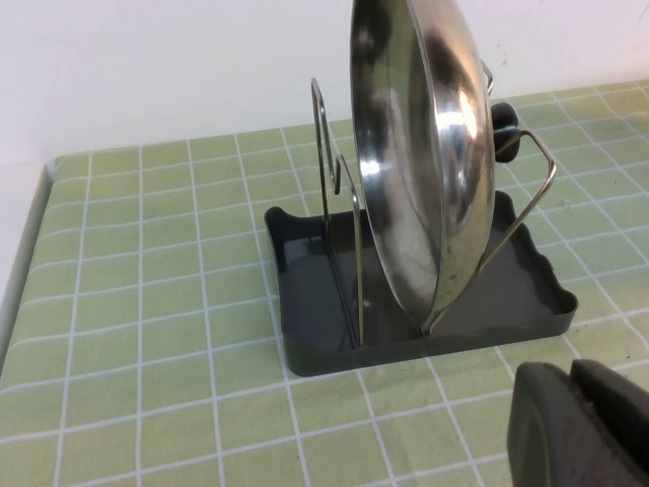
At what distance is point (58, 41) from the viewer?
1.807 feet

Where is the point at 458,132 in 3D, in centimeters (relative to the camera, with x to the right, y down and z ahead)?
(6.7, -5.8, 29.9)

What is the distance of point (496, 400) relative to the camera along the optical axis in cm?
39.5

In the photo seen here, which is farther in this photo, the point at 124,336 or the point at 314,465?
the point at 124,336

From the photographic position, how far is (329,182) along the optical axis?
1.909 feet

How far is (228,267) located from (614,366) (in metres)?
0.29

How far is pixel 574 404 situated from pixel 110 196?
0.55 metres

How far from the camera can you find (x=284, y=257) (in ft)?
1.65

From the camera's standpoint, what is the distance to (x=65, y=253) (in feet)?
1.71

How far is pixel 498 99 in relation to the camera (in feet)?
2.23

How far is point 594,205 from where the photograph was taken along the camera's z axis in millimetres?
534

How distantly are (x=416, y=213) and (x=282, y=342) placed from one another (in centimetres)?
13.5

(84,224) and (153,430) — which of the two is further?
(84,224)

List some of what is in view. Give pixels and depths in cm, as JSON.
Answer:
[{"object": "lid", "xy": [422, 172], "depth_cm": 43.4}, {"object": "rack", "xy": [326, 304], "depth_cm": 46.4}]

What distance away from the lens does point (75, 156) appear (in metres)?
0.63

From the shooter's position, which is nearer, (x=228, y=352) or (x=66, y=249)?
(x=228, y=352)

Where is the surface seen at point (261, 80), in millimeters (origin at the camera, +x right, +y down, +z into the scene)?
(-59, -171, 613)

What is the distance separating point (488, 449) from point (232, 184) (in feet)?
1.11
